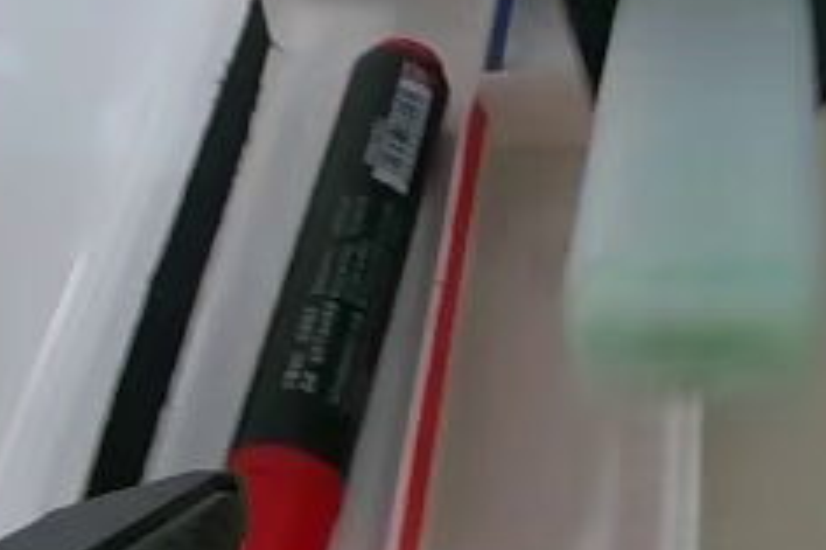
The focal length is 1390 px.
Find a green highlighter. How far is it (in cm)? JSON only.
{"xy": [698, 159], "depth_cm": 15.6}
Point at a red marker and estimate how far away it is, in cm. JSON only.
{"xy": [309, 355], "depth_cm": 20.1}
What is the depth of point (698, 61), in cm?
16.5
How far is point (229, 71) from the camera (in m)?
0.25
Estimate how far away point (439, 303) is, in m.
0.21
